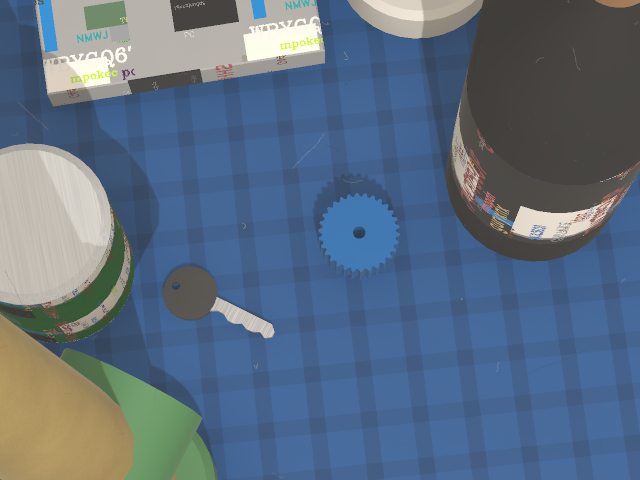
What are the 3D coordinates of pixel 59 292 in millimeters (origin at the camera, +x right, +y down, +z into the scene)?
(-115, 23, 841)

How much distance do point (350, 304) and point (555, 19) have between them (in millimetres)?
287

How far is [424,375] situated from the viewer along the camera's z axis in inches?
37.02

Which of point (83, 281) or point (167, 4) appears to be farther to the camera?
point (167, 4)

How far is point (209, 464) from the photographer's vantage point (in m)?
0.899

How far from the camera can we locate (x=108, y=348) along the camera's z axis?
3.098ft

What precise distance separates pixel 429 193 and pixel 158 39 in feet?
0.515

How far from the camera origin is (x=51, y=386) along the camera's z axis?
664 mm

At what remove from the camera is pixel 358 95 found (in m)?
0.972

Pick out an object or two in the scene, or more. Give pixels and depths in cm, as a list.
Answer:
- can (59,246): 84.3 cm
- gear (364,224): 93.9 cm

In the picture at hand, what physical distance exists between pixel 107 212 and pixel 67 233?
2.0 centimetres

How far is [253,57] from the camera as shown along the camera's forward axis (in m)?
0.954

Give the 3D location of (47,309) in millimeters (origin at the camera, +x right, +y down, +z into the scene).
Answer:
(-123, 31, 856)

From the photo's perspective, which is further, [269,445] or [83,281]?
[269,445]

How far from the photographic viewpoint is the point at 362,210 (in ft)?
3.084

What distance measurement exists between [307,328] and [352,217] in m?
0.060

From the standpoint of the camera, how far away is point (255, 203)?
96.0 cm

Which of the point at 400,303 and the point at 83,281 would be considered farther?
the point at 400,303
